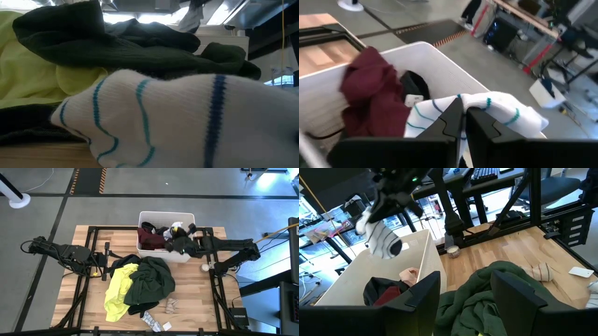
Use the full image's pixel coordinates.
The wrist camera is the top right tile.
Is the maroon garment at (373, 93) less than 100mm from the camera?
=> No.
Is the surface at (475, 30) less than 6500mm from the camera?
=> Yes.
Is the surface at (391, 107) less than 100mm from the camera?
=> No.
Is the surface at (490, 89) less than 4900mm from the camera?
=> Yes.
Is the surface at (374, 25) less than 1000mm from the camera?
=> No.
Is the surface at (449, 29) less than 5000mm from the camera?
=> Yes.
